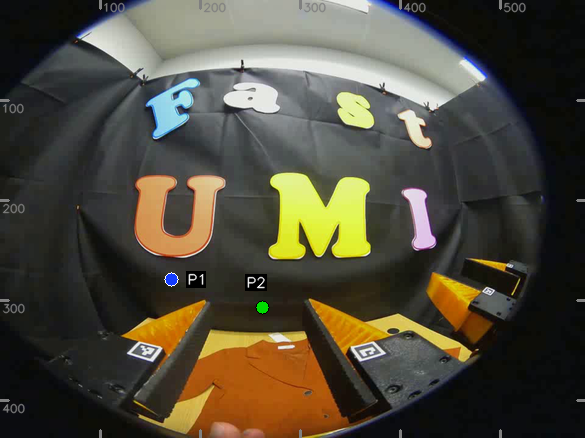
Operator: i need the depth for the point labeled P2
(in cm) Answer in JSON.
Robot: {"result_cm": 56.7}
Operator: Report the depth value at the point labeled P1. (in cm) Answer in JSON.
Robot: {"result_cm": 51.0}
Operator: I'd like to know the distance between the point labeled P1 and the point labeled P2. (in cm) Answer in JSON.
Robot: {"result_cm": 31.6}
